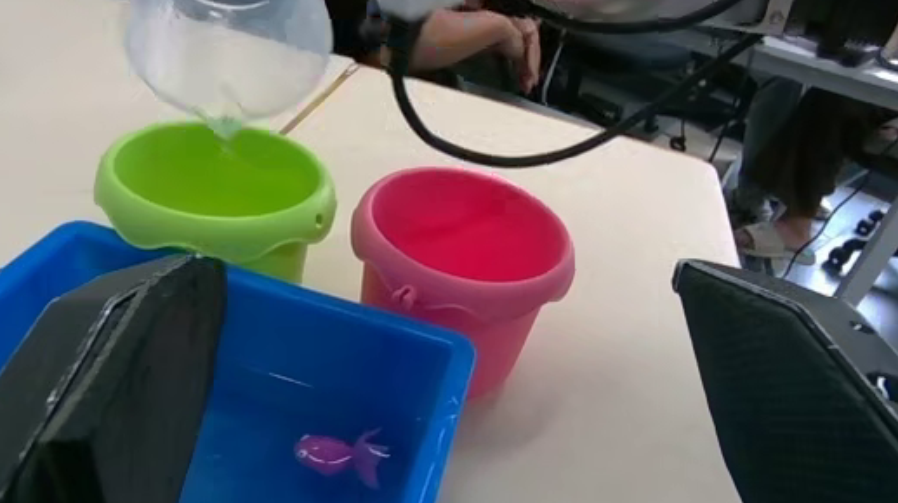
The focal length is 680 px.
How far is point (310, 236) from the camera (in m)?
0.339
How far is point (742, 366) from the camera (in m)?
0.082
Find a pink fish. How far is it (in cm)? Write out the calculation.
Pixel: (329, 457)
Edge pixels: (302, 438), (381, 460)
Apparent span = √((381 − 302)² + (460 − 438)²) = 82 px
True span ≈ 3.8 cm
Distance = focal length × true span / apparent span = 680 × 3.8 / 82 = 31.5 cm
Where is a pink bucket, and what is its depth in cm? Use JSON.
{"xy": [499, 240], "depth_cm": 39.6}
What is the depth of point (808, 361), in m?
0.070
